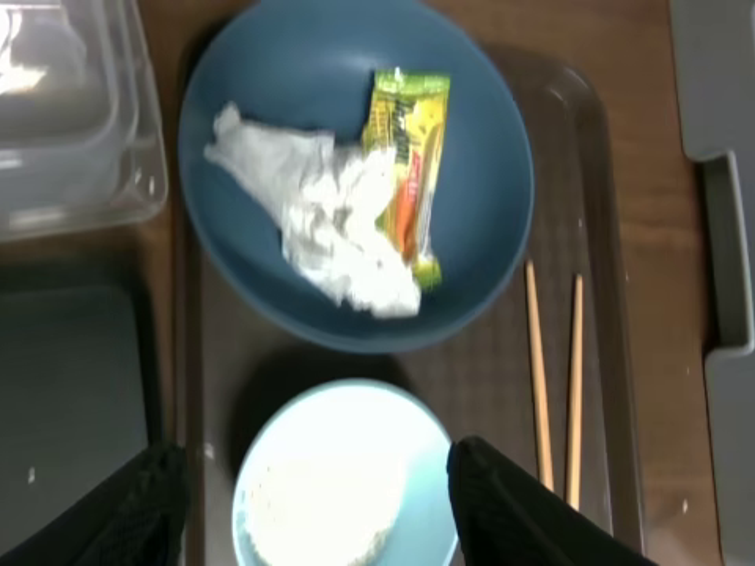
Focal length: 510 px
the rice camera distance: 27.7 centimetres.
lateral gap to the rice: Right 0.5 centimetres.
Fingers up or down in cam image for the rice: Down.
